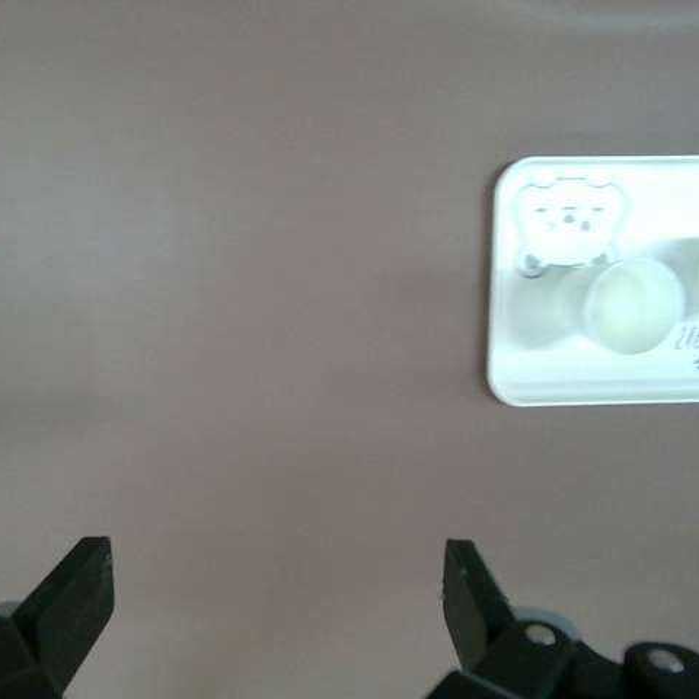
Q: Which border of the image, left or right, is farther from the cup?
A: Left.
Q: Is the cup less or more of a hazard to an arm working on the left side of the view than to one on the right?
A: Less.
